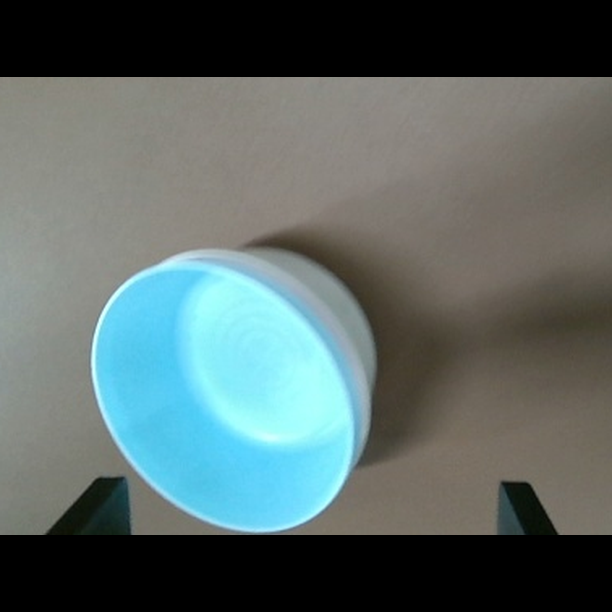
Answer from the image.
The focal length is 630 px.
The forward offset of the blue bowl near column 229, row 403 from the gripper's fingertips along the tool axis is 5.3 inches.
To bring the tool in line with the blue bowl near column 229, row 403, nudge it left.
